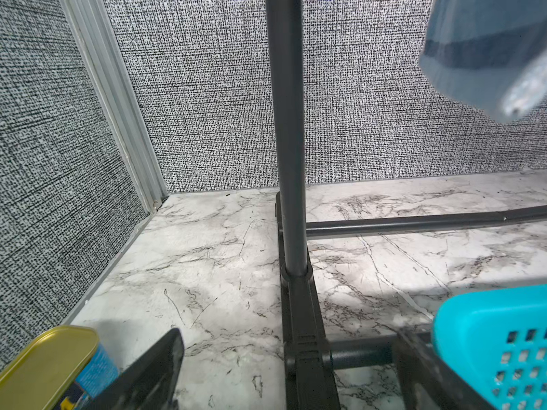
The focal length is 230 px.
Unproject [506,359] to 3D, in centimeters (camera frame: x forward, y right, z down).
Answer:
(12.2, 13.2, 8.2)

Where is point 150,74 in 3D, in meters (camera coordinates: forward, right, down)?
(0.417, -0.214, -0.214)

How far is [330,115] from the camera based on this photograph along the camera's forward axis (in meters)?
0.439

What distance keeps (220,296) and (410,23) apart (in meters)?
0.492

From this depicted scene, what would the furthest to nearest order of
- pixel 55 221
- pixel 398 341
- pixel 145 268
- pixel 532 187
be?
1. pixel 532 187
2. pixel 55 221
3. pixel 145 268
4. pixel 398 341

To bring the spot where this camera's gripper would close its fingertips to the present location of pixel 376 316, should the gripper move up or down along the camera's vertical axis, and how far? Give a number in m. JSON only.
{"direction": "down", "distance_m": 0.050}

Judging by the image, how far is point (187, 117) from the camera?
17.77 inches

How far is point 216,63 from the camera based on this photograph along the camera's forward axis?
1.349ft

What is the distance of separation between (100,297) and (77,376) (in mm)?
120

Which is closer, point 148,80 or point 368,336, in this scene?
point 368,336

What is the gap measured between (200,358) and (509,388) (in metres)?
0.220

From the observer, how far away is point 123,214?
16.75 inches

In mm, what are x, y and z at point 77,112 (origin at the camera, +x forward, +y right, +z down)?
(355, -288, -127)

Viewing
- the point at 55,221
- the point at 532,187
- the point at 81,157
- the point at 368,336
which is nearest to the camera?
the point at 368,336

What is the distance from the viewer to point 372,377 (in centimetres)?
17.4

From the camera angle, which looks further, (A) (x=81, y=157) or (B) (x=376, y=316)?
(A) (x=81, y=157)

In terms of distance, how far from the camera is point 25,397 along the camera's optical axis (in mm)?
150

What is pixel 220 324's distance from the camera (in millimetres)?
223

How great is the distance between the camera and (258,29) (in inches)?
15.43

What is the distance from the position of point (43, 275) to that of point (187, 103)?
32.1 cm

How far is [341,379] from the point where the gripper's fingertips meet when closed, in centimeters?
12.1

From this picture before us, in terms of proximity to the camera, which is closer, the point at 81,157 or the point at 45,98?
the point at 45,98

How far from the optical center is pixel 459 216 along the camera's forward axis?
1.015ft

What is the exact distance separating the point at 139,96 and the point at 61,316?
0.345m

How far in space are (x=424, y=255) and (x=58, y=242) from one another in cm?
47.3

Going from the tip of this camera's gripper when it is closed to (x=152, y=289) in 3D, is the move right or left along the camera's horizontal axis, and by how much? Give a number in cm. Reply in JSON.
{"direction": "left", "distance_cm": 14.1}

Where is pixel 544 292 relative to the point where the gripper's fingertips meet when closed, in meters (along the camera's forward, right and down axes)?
(0.015, 0.133, -0.010)
